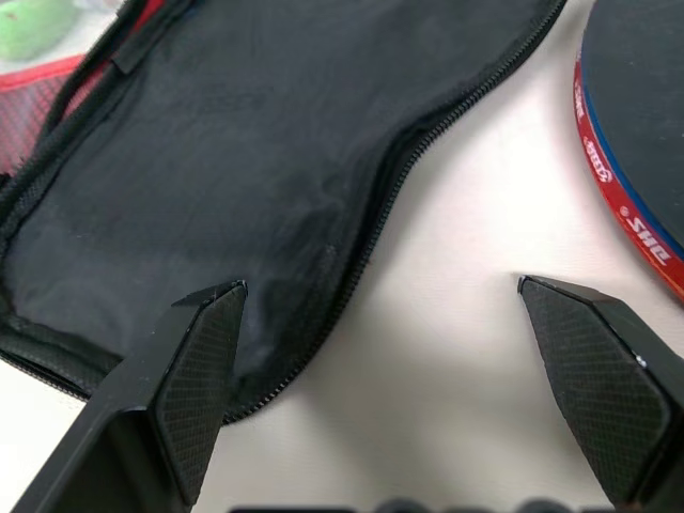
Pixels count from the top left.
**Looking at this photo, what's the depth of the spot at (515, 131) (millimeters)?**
Approx. 128 mm.

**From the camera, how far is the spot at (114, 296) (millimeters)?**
Approx. 135 mm.

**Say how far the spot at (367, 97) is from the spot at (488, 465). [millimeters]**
Approx. 115 mm.

